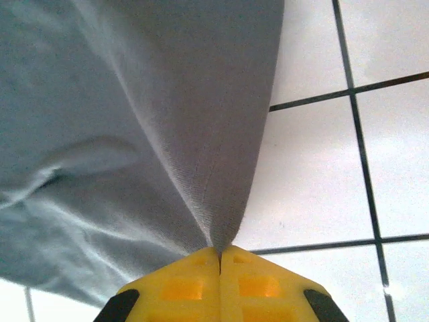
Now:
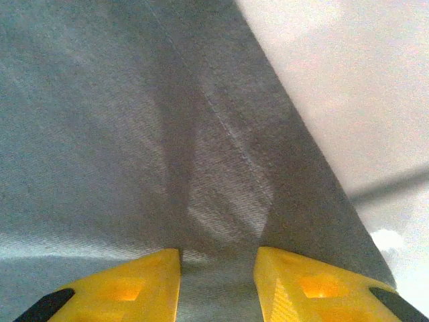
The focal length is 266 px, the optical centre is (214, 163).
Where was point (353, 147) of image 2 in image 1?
[375, 58]
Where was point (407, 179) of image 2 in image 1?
[399, 78]
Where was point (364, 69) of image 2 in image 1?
[387, 22]
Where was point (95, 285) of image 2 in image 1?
on the gripper
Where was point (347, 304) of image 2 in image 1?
on the gripper
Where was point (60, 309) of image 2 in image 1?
on the gripper
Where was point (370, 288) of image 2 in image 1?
on the gripper
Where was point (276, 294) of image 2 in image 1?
on the gripper
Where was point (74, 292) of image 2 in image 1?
on the gripper
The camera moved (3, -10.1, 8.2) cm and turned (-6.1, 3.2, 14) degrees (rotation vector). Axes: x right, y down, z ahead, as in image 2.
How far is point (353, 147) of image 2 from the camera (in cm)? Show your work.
In image 1: (375, 58)
Lens distortion: small
With the camera's turn undone = (375, 58) rotated by (6.1, -3.2, -14) degrees = (330, -8)
Disparity in y = -8 - 147 = -155 px
Pixels from centre = -8 - 163 = -171 px
Depth = (focal length * move down - pixels from centre * move ahead) / disparity = (266 * (-10.1) - (-171) * 8.2) / (-155) = (-2686.6 - (-1402.2)) / (-155) = -1284.4 / (-155) = 8.3 cm
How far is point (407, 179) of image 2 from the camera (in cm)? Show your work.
In image 1: (399, 78)
Lens distortion: small
With the camera's turn undone = (399, 78) rotated by (6.1, -3.2, -14) degrees = (357, 8)
Disparity in y = 8 - 179 = -171 px
Pixels from centre = 8 - 163 = -155 px
Depth = (focal length * move down - pixels from centre * move ahead) / disparity = (266 * (-10.1) - (-155) * 8.2) / (-171) = (-2686.6 - (-1271)) / (-171) = -1415.6 / (-171) = 8.3 cm
